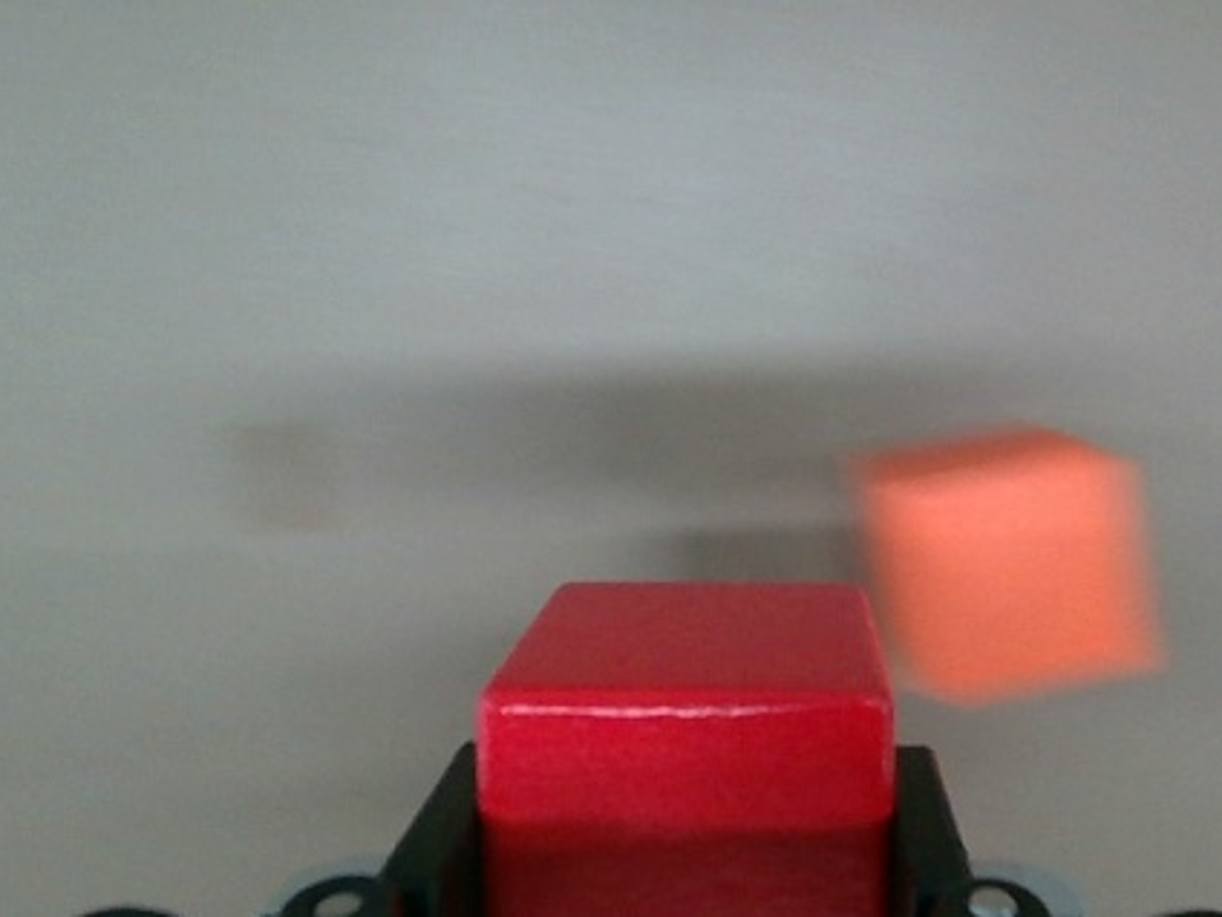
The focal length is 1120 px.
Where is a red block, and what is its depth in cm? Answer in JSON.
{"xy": [687, 742], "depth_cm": 13.6}
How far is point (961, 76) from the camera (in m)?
0.285
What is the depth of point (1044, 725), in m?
0.303
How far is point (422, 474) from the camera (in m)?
0.287
